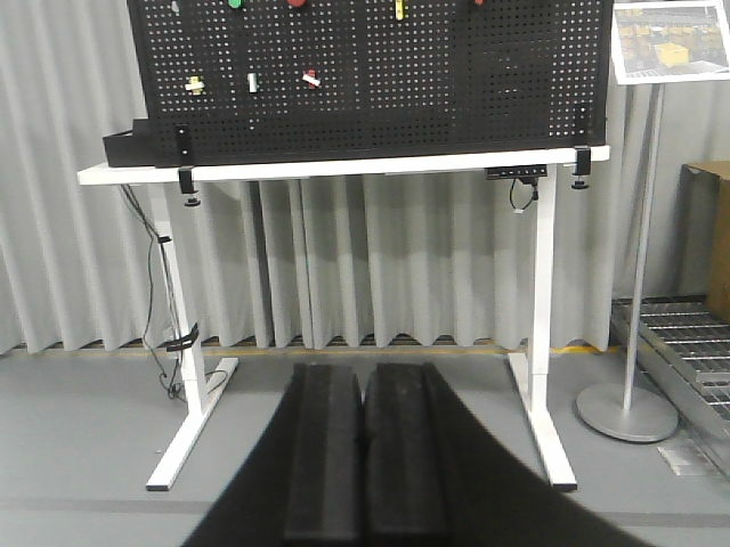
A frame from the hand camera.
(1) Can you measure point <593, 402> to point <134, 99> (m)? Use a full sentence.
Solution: The 3D distance between point <593, 402> and point <134, 99> comes to 1.800 metres.
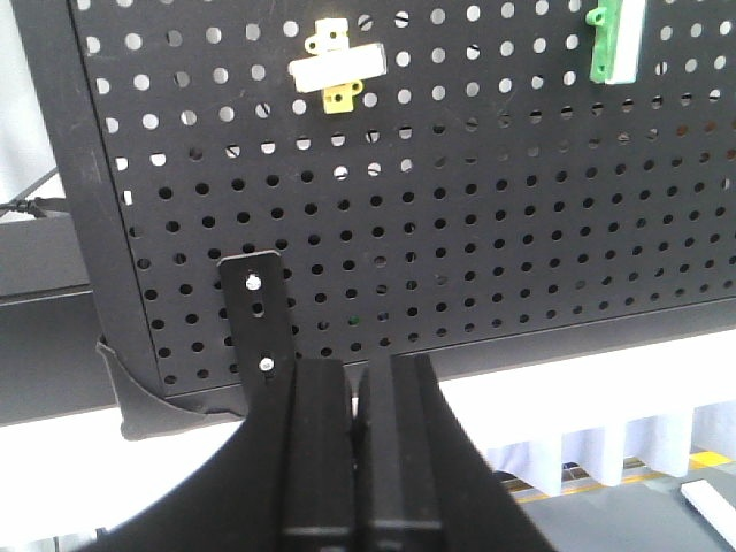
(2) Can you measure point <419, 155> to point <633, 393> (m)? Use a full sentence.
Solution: The 3D distance between point <419, 155> and point <633, 393> comes to 0.188 metres.
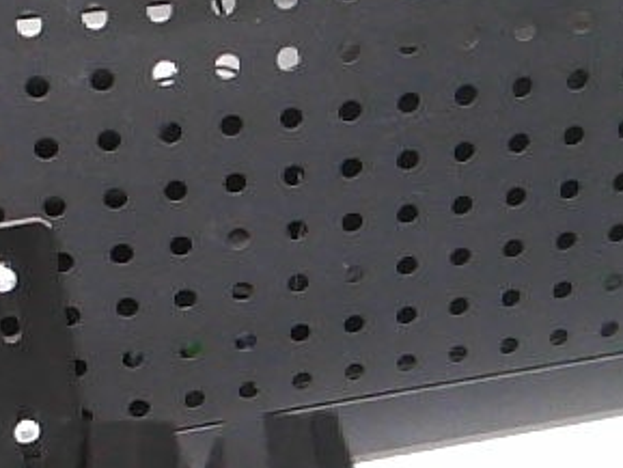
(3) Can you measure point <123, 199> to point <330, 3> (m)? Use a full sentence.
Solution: The 3D distance between point <123, 199> and point <330, 3> comes to 0.072 metres.
